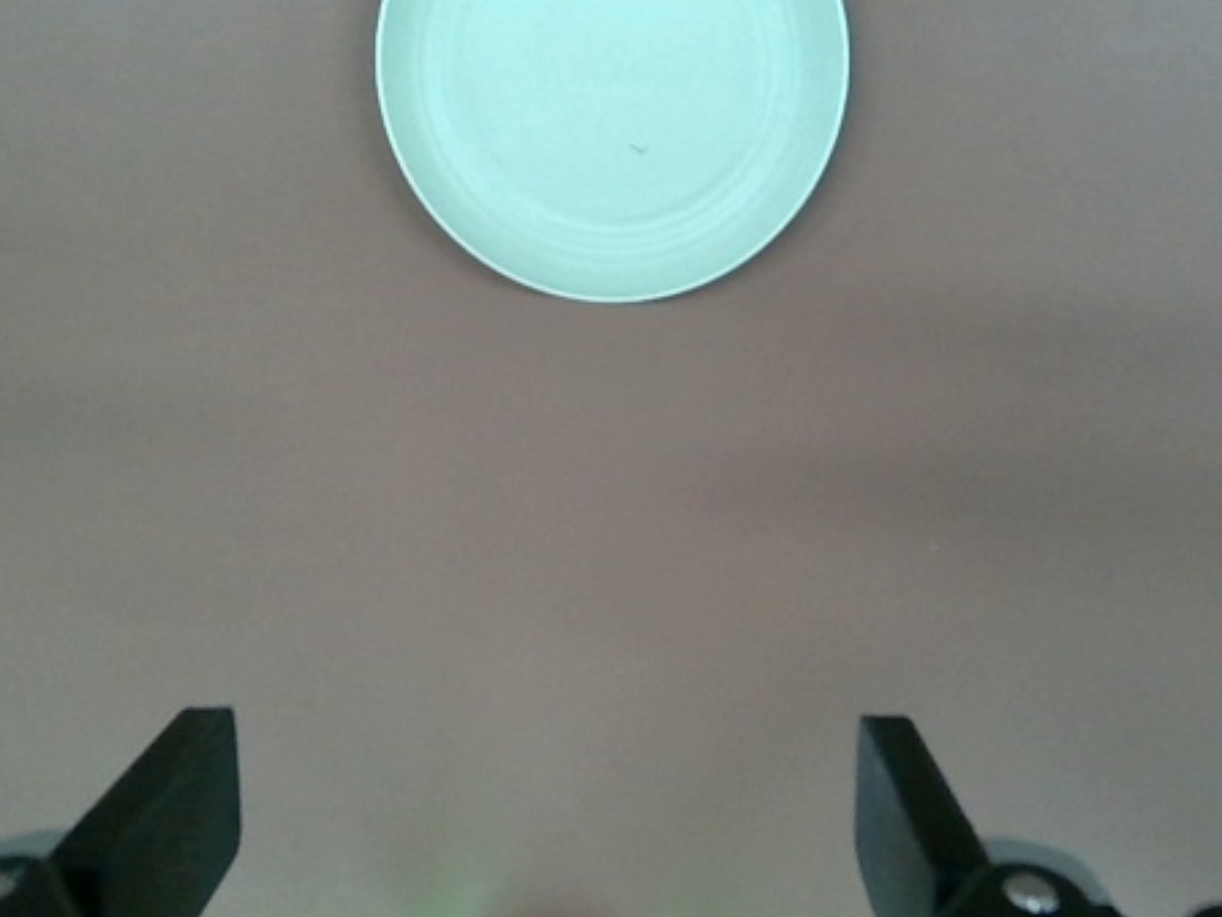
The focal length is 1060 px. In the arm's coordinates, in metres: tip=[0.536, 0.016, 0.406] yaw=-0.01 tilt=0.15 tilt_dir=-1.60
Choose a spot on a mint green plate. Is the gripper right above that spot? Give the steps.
Mint green plate: at (616, 44)
Spot straight below the gripper: (600, 269)
Offset right in the image ≈ 0.009 m
Offset up in the image ≈ 0.111 m
Image right, in the arm's axes = (cos(yaw), sin(yaw)) = (cos(-0.01), sin(-0.01)) = (1.000, -0.010)
Image up, in the arm's axes = (-sin(yaw), cos(yaw)) = (0.010, 1.000)
Move = offset right × image right + offset up × image up = 0.009 × (1.000, -0.010) + 0.111 × (0.010, 1.000) = (0.010, 0.111) m
New position = tip + move = (0.536, 0.016) + (0.010, 0.111) = (0.546, 0.127) m
Distance to move = √(0.010² + 0.111²) = 0.111 m
Lined up (within 0.02 m)? 0.111 ≥ 0.02, so no
